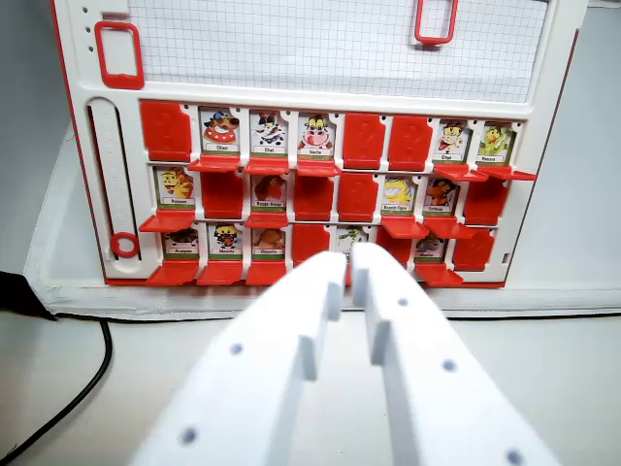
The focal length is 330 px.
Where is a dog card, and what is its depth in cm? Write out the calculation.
Pixel: (218, 126)
Opposite edges: (219, 109), (219, 153)
Size in the image = 153 - 109 = 44 px
Real size ~ 2.9 cm
Distance from the camera = focal length * real size / size in the image = 330 * 2.9 / 44 = 21.8 cm
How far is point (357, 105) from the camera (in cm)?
21.7
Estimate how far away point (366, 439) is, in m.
0.241
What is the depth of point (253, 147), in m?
0.228
